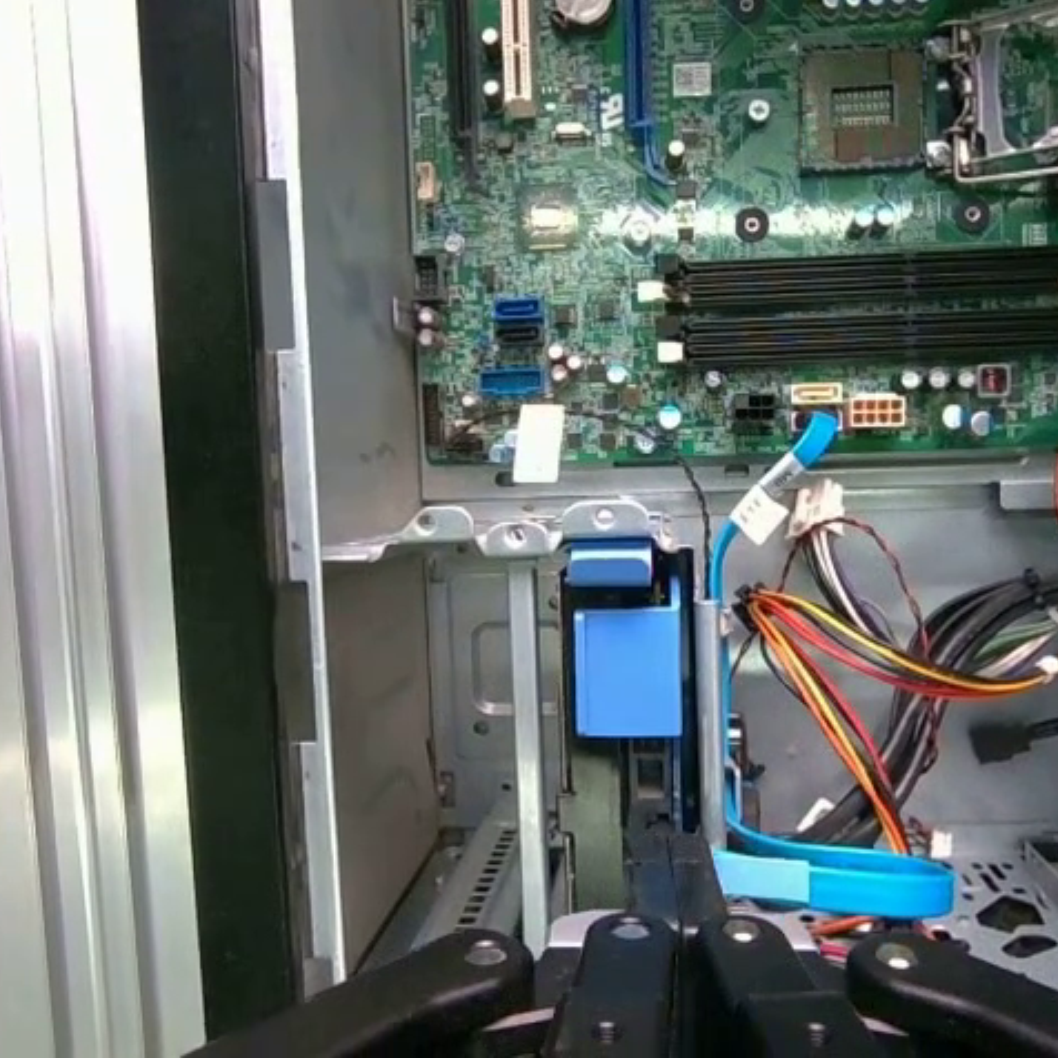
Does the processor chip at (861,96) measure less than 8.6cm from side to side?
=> Yes.
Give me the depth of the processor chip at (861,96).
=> The image puts the processor chip at (861,96) at a depth of 29.8cm.
